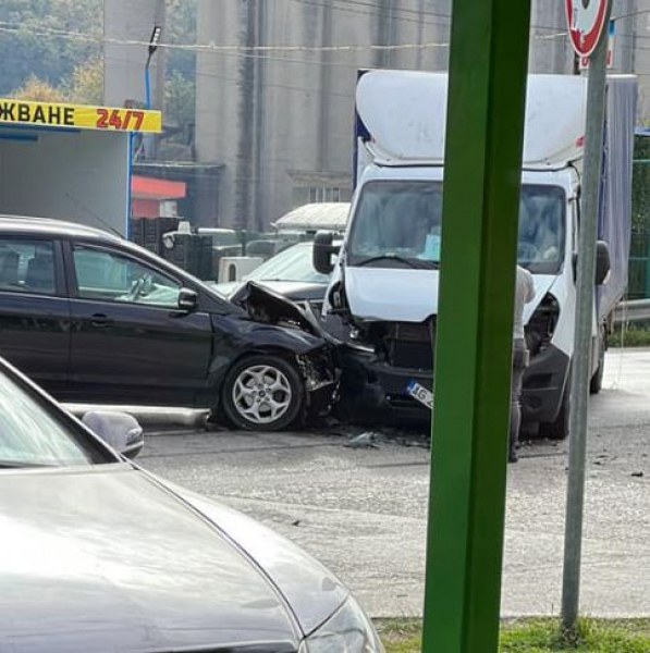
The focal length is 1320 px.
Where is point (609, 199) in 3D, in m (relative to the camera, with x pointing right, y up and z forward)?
(2.97, 1.33, 13.80)

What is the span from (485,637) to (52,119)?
17232mm

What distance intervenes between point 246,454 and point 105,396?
1513 mm

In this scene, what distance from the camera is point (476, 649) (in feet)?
11.1

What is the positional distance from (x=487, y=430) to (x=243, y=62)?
220 ft

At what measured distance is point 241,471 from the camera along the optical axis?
31.6 feet

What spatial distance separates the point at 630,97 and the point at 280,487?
7260 mm

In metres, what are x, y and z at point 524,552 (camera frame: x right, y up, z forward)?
(1.13, -1.28, 7.46)

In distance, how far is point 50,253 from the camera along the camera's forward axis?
36.1 ft

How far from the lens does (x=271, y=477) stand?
9469 millimetres

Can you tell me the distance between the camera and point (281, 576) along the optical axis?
11.8ft

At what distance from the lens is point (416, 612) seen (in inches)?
238

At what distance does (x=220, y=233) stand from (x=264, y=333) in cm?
2933

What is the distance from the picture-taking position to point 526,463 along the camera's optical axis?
416 inches

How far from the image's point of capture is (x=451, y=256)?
11.0 feet

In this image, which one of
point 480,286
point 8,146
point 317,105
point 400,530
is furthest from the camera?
point 317,105

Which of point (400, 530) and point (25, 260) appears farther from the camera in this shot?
point (25, 260)

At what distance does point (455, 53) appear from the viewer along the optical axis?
11.0ft

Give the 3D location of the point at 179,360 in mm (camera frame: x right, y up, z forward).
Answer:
(-1238, -291, 11195)

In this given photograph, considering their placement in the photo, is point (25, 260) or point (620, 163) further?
point (620, 163)

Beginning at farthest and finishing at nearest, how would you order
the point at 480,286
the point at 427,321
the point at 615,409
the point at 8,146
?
1. the point at 8,146
2. the point at 615,409
3. the point at 427,321
4. the point at 480,286

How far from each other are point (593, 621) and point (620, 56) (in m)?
57.7

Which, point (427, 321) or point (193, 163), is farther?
point (193, 163)
